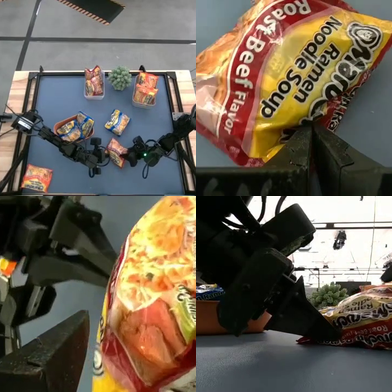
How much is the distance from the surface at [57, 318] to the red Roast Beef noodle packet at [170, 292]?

21.2 cm.

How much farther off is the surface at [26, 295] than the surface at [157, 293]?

12.7 cm.

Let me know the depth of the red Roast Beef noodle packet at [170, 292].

9.4 cm.

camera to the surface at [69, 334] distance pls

8.1 cm.

